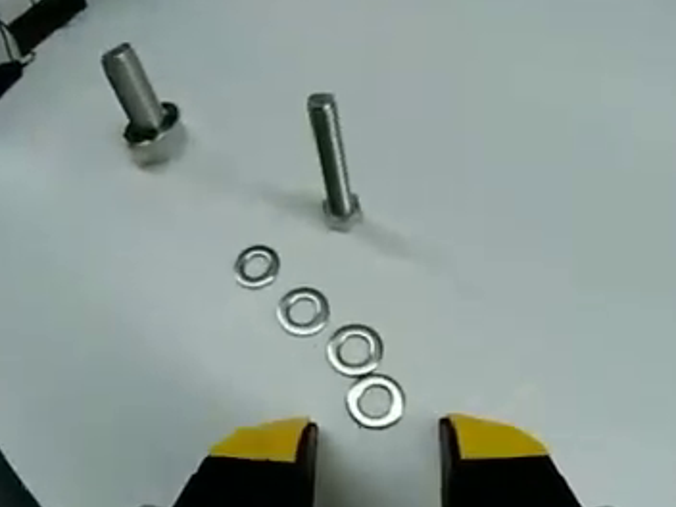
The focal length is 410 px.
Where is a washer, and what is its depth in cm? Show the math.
Location: (354, 333)
Edges: (327, 350), (383, 350)
Size in the image = 383 - 327 = 56 px
Real size ≈ 2.0 cm
Distance from the camera = focal length * real size / size in the image = 410 * 2.0 / 56 = 14.6 cm
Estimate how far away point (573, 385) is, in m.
0.124
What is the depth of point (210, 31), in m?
0.292
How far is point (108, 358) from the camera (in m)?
0.142
